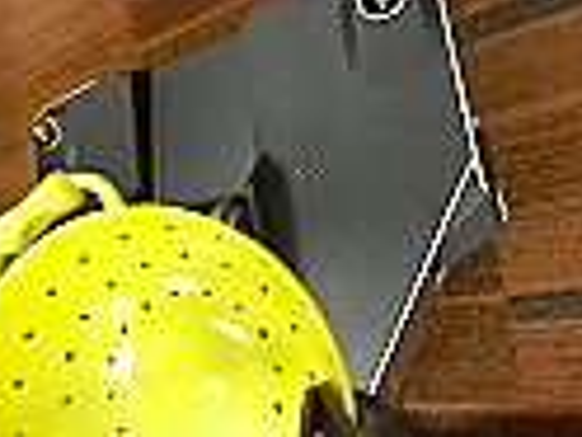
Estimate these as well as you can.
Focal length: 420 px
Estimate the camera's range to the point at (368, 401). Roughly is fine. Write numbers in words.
eleven centimetres

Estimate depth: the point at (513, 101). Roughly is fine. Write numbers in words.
sixty-four centimetres

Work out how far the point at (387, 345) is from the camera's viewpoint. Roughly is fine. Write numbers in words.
thirty-nine centimetres

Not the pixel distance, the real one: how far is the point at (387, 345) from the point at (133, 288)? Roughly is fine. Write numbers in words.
thirty centimetres

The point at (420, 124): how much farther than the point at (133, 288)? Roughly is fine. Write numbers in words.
twenty-eight centimetres

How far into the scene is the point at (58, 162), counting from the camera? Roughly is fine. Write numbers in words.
sixty-five centimetres

